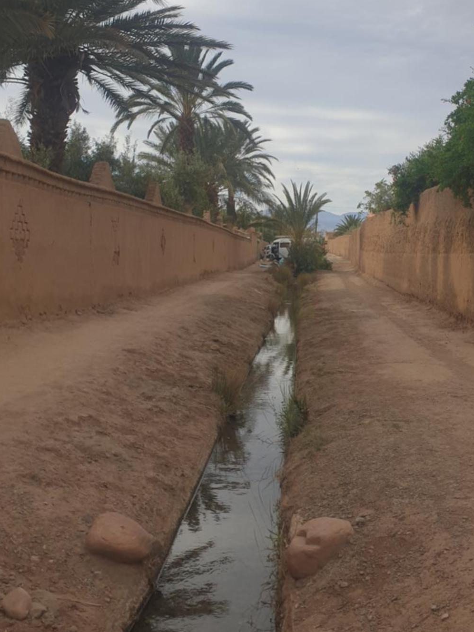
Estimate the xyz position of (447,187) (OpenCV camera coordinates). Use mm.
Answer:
(3776, -2296, 13327)

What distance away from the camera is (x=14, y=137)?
30.8 feet

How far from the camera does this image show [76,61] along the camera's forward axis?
44.6 ft

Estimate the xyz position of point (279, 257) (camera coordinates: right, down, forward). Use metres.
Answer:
(2.34, -3.23, 41.53)

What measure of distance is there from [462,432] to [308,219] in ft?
92.6

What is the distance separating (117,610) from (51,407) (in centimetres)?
217

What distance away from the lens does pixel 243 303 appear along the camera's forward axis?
58.6ft

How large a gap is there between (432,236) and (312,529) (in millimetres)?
12120

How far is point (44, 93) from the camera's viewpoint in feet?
45.6

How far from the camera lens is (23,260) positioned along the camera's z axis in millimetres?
9448

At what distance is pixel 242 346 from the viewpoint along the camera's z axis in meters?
12.7

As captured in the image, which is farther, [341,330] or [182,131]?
[182,131]

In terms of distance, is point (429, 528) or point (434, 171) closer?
point (429, 528)

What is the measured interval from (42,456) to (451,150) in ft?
27.1

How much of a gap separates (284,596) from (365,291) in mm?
18653

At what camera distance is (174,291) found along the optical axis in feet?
62.7

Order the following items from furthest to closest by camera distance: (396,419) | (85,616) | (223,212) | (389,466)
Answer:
(223,212)
(396,419)
(389,466)
(85,616)

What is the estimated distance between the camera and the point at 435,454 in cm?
526

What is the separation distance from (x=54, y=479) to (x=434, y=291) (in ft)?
38.5

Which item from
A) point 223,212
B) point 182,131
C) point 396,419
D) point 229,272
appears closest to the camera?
point 396,419

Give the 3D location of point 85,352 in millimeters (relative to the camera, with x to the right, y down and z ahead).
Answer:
(-1613, 387, 8293)

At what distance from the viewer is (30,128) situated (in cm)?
1433

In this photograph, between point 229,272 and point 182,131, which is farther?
point 229,272
